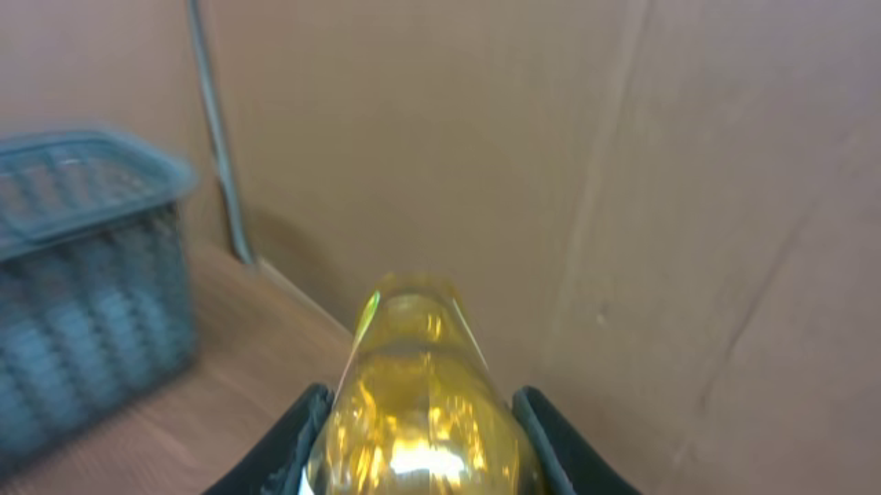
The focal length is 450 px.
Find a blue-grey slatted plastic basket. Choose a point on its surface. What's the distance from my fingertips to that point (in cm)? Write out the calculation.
Where the fingertips would meet: pixel (435, 409), depth ~ 9.5 cm
Blue-grey slatted plastic basket: pixel (97, 311), depth ~ 46.0 cm
Ahead = object depth - fingertip depth = 46.0 - 9.5 = 36.5 cm
Right of the fingertips ~ -35.3 cm
Down from the fingertips ~ 3.4 cm
Total distance = sqrt(ahead**2 + right**2 + down**2) = sqrt(36.5**2 + (-35.3)**2 + 3.4**2) = 50.9 cm
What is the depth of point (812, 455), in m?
0.33
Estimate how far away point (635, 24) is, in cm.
30.0
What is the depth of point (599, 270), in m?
0.38
